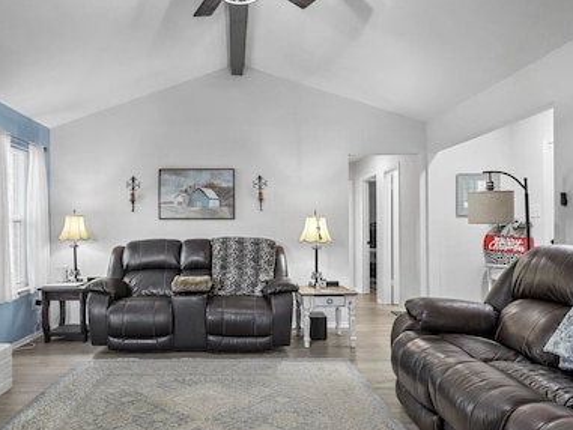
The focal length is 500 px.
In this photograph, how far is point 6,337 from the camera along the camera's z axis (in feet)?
14.0

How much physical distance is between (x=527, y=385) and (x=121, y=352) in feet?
10.6

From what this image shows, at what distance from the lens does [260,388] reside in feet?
11.0

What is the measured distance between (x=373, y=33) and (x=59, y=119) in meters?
3.42

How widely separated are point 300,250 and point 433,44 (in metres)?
2.60

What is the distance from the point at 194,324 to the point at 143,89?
2710 millimetres

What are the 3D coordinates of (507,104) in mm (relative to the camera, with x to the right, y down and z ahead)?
(1801, -912, 4405)

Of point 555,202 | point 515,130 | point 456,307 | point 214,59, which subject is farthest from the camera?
point 515,130

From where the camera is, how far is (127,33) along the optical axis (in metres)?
3.97

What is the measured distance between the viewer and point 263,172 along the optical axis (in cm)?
574

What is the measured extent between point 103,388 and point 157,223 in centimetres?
258

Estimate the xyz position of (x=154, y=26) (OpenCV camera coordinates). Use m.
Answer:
(-1.09, -1.54, 4.00)

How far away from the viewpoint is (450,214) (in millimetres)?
6233

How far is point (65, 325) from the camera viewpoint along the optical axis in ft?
16.1

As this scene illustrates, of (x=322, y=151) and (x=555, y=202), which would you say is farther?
(x=322, y=151)

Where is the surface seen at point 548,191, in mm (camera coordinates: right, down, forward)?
(2852, -254, 5926)

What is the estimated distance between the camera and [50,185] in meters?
5.43

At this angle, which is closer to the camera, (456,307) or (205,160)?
(456,307)

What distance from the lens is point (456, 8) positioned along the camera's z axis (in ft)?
11.5

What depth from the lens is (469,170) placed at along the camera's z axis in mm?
6314

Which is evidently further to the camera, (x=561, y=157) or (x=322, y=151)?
(x=322, y=151)

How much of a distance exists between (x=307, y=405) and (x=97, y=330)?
212cm

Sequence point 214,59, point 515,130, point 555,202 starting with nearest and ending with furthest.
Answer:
point 555,202, point 214,59, point 515,130
